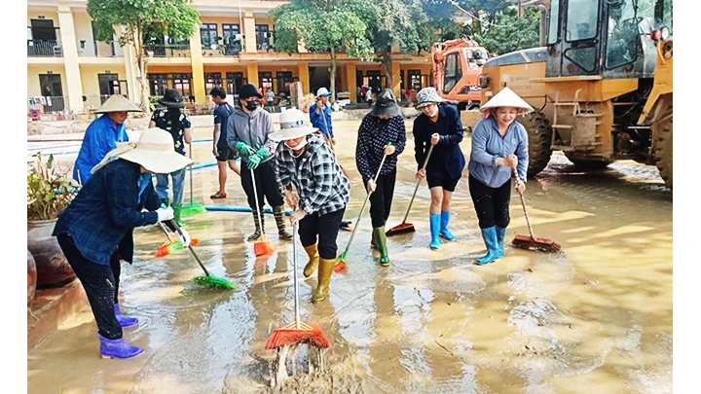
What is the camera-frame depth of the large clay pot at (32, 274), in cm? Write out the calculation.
Edge pixels: (29, 250), (29, 305)
Physical span across the line of sight ~ 38.0 cm
Span in pixels = 305 - 250 = 55 px
Focal length ~ 530 px
Depth = focal length * physical span / span in pixels = 530 * 38.0 / 55 = 366.2 cm
